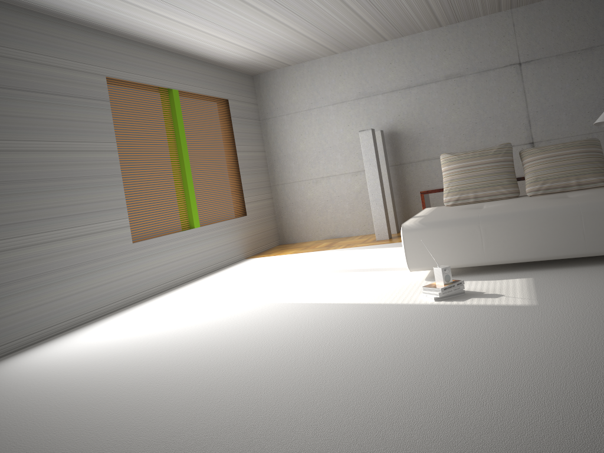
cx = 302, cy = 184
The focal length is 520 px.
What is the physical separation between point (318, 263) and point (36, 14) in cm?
416

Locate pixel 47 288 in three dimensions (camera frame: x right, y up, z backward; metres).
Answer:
(-2.35, -0.96, -4.82)

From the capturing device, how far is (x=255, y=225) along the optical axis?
876cm

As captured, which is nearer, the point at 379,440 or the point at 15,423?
the point at 379,440

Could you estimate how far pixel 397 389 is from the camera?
2.44 metres

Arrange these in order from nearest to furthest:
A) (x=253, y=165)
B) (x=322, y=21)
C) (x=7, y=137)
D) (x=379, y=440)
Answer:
(x=379, y=440), (x=7, y=137), (x=322, y=21), (x=253, y=165)

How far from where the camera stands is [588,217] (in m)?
4.13

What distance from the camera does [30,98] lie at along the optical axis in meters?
4.97

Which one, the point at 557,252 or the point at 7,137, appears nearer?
the point at 557,252

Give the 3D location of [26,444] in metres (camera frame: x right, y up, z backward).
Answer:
(-1.32, -1.24, -2.49)

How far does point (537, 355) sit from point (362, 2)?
5030 millimetres

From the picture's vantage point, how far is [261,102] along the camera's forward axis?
9.53m

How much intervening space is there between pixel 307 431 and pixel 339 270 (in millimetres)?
3726

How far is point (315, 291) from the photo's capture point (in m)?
4.96

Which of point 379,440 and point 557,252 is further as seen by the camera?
point 557,252

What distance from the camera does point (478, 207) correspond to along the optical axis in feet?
17.3

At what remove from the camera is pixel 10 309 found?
14.6 ft

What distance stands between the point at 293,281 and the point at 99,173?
241 cm

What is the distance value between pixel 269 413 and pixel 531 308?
1.88 metres

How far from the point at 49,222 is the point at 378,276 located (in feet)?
10.5

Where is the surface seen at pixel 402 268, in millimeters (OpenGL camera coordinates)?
(1036, -864, -5372)

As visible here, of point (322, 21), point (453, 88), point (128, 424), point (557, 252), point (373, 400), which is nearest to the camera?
point (373, 400)

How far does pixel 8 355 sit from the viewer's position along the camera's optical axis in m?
4.34
